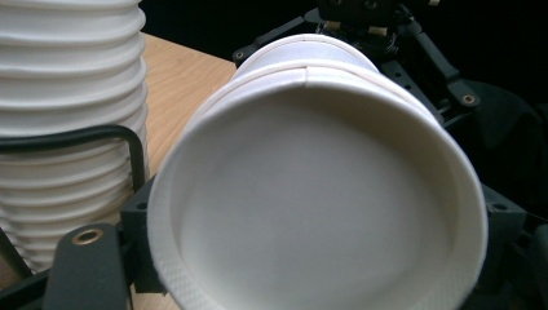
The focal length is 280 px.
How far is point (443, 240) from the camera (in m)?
0.07
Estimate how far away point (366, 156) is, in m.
0.07
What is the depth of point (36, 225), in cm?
14.0
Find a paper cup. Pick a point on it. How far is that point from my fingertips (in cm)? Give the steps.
Where the fingertips would meet: at (298, 173), depth ≈ 11.4 cm
Paper cup: at (317, 194), depth ≈ 6.8 cm
Ahead = object depth − fingertip depth = 6.8 − 11.4 = -4.6 cm
Right of the fingertips ≈ 0.1 cm
Down from the fingertips ≈ 0.2 cm
Distance = √(ahead² + right² + down²) = √((-4.6)² + 0.1² + 0.2²) = 4.6 cm
